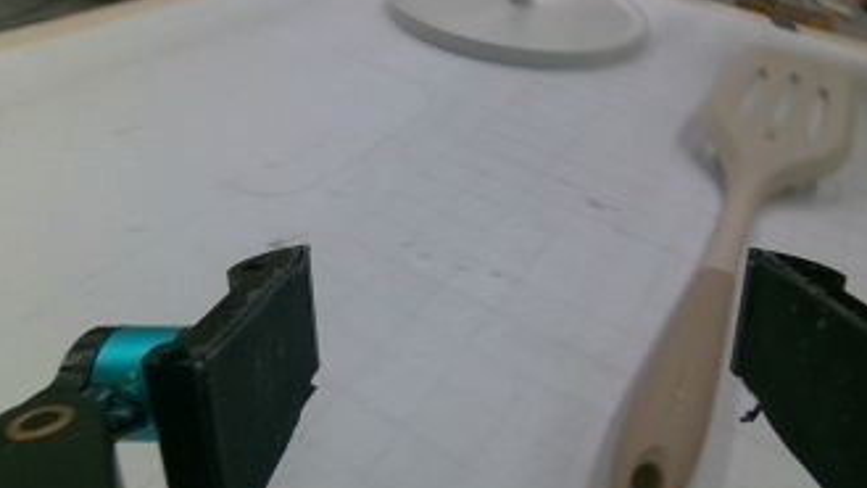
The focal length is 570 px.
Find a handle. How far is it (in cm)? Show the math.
Location: (665, 423)
Edges: (633, 389), (709, 410)
Size in the image = √((709 − 633)² + (410 − 389)²) = 79 px
Physical size ≈ 2.3 cm
Distance = focal length × physical size / size in the image = 570 × 2.3 / 79 = 16.6 cm
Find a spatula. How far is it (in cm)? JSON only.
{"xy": [778, 106], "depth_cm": 33.7}
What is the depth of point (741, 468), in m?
0.18
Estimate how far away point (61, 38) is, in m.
0.35
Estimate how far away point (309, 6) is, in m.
0.43
